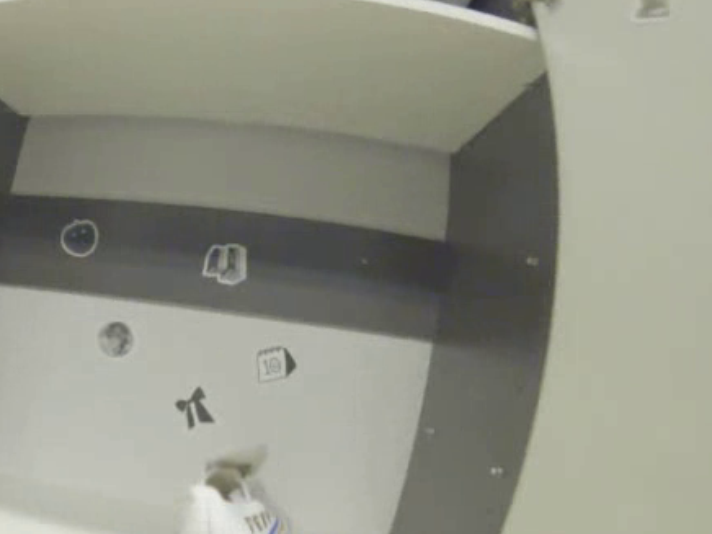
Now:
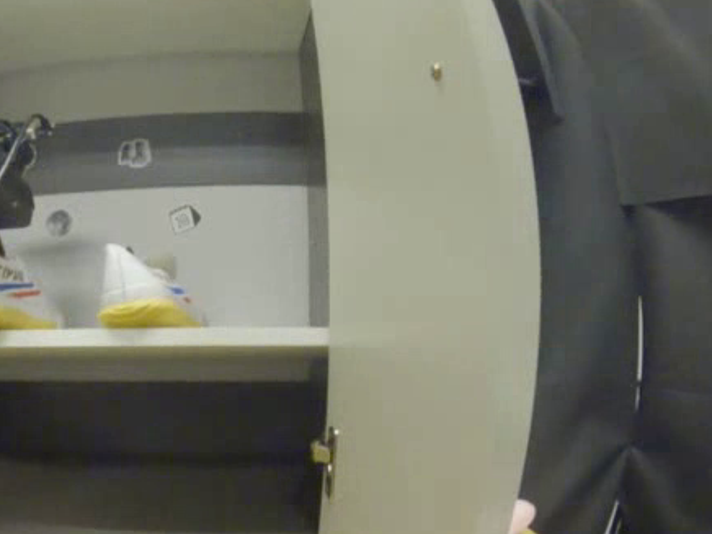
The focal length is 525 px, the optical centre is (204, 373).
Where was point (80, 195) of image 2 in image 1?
[148, 306]
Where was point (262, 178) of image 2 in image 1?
[379, 325]
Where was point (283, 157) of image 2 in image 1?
[410, 300]
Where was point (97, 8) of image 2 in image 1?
[213, 56]
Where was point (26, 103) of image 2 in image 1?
[95, 166]
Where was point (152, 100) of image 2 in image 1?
[261, 191]
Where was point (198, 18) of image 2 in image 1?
[347, 93]
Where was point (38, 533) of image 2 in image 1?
out of view
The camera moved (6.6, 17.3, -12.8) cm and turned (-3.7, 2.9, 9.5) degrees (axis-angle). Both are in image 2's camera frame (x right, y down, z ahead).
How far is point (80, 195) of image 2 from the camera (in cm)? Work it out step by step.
Match in image 1: (148, 306)
Lens distortion: too large to triangulate
Depth: about 66.8 cm
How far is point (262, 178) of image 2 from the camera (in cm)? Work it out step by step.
Match in image 1: (379, 325)
Lens distortion: too large to triangulate
Depth: about 64.5 cm
